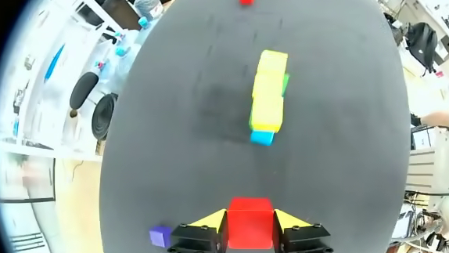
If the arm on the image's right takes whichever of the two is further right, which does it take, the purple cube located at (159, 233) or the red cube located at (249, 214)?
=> The red cube
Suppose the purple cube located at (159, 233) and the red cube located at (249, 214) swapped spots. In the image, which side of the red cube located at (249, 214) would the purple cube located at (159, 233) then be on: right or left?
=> Right
